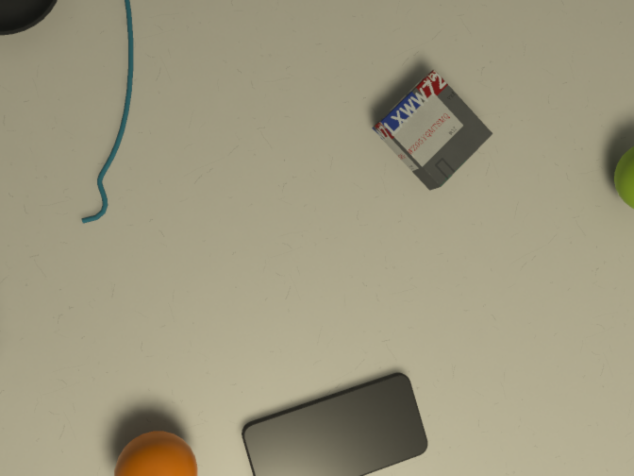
**Question:** How far away from the viewer does the spot at <64, 150> sit? Round it. Tell me briefly.
**Answer:** I'd estimate 55 cm.

**Question:** Depth reading at the box at pixel <432, 130>? Round it. Tell me briefly.
**Answer:** Maybe 59 cm.

**Question:** the depth at the phone at pixel <340, 433>? Round it. Tell me briefly.
**Answer:** I'd say 58 cm.

